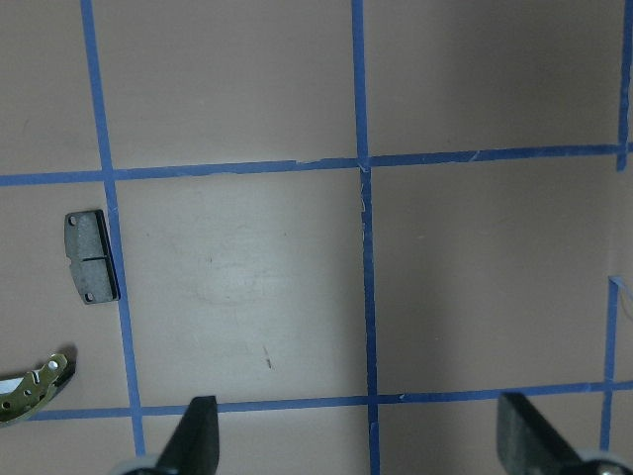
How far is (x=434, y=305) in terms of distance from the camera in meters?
0.452

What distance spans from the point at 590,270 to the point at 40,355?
1.808 ft

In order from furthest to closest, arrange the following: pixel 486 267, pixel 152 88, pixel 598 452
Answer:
pixel 598 452 > pixel 486 267 > pixel 152 88

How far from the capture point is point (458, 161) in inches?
16.93

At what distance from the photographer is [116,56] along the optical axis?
41.2cm

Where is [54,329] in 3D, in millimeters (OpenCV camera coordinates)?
(-261, 88, 452)

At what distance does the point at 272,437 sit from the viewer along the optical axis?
1.554ft

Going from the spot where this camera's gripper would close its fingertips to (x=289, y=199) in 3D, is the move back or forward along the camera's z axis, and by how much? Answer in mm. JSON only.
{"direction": "forward", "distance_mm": 274}

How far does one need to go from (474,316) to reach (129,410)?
1.185 ft

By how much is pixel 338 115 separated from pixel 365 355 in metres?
0.236

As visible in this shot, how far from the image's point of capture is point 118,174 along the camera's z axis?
42.9cm

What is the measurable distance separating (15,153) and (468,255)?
43.7 cm

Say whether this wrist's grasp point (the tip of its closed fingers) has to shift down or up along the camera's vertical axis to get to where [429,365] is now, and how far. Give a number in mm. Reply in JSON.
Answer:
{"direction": "down", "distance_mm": 70}

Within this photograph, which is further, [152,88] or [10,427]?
[10,427]

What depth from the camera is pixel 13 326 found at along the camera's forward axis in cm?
45.1

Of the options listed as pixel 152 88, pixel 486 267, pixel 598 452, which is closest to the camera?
pixel 152 88

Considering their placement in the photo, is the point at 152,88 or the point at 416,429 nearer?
the point at 152,88

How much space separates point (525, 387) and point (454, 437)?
8.9 cm

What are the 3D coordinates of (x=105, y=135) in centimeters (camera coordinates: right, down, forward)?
(-19.7, -9.6, 42.3)

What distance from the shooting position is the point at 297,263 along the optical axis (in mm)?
444

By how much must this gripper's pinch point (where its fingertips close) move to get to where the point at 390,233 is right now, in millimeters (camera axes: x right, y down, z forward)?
(56, -64, 280)

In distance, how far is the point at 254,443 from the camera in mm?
475

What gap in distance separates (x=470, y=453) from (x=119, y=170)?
1.482 feet

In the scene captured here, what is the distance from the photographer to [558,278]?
0.449m

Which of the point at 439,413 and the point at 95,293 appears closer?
the point at 95,293

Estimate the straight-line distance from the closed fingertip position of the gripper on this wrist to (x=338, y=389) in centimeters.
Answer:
32.0

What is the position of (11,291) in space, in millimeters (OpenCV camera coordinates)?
(-300, 51, 445)
